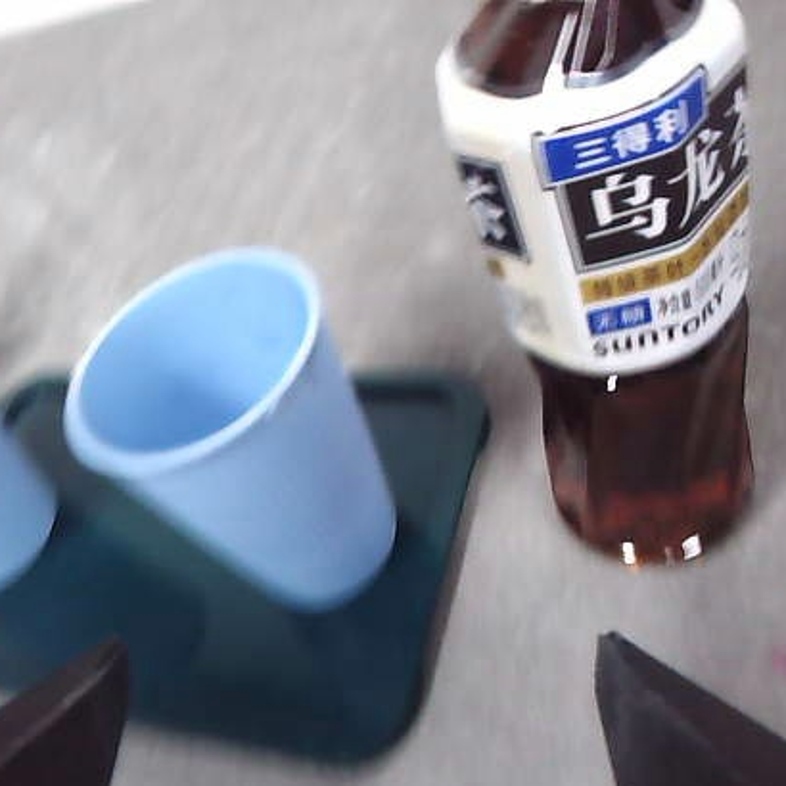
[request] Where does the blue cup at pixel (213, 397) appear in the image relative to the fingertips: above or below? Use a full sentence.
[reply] The blue cup at pixel (213, 397) appears above the fingertips in the image.
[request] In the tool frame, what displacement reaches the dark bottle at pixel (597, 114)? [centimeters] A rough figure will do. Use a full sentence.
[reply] Measured from the fingertips in the gripper's own frame, the dark bottle at pixel (597, 114) lies 4 cm to the right, 7 cm up and 7 cm forward.
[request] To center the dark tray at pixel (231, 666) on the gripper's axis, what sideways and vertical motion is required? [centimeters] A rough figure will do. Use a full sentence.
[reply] To center the dark tray at pixel (231, 666) on the tool axis, the gripper moves 5 cm to the left and 12 cm down.
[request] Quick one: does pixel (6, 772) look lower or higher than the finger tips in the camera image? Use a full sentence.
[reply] Pixel (6, 772) is lower in the camera image.
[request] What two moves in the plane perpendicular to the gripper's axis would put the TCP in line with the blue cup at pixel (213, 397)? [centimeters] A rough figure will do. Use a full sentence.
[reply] The alignment correction needed for the blue cup at pixel (213, 397) in gripper coordinates is 5 cm to the left and 2 cm down.
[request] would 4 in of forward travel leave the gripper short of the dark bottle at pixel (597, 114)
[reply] no
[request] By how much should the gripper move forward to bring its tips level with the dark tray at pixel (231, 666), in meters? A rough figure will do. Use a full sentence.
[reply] Counting only the direction the gripper points, the dark tray at pixel (231, 666) is ahead of the jaw tips by 0.17 m.
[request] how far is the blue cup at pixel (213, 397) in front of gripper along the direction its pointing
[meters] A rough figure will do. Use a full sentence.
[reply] Counting only the direction the gripper points, the blue cup at pixel (213, 397) is ahead of the jaw tips by 0.20 m.
